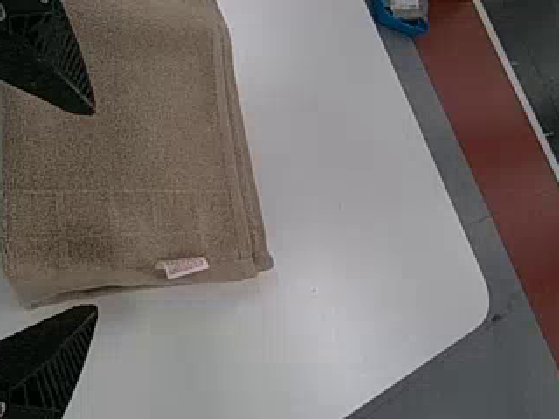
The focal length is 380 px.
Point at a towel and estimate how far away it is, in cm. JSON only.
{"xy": [128, 187], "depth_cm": 25.6}
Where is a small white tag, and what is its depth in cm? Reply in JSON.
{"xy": [177, 267], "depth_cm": 24.0}
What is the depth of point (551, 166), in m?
2.35
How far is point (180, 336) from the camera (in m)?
0.25
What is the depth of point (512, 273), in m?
1.85
